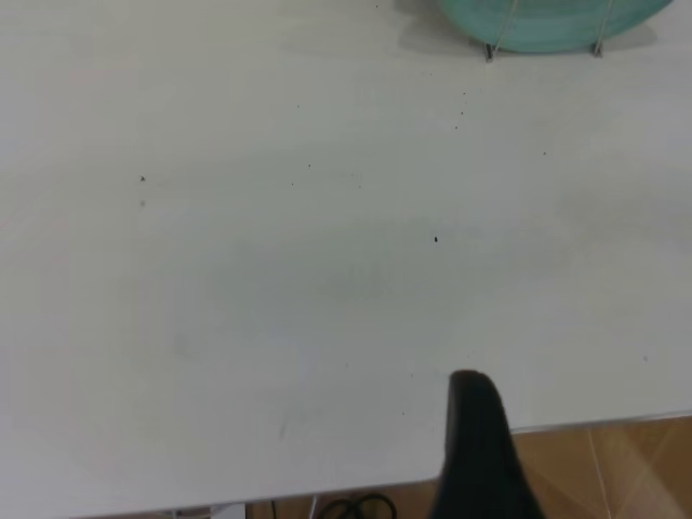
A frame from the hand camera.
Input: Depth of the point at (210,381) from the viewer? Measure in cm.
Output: 42.1 cm
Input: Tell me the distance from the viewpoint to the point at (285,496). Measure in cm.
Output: 39.8 cm
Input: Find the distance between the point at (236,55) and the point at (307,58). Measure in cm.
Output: 5.6 cm
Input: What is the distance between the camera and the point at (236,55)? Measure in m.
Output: 0.517 m
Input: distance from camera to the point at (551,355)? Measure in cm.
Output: 42.4 cm
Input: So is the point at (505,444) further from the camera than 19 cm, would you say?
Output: nope
